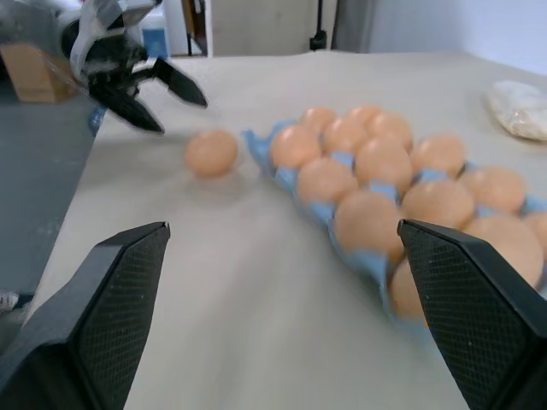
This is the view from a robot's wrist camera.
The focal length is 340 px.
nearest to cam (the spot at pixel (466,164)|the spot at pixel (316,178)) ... spot at pixel (316,178)
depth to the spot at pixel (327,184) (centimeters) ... 21.2
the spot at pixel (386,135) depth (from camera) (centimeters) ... 29.0
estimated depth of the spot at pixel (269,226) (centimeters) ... 25.3
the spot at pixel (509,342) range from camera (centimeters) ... 5.8
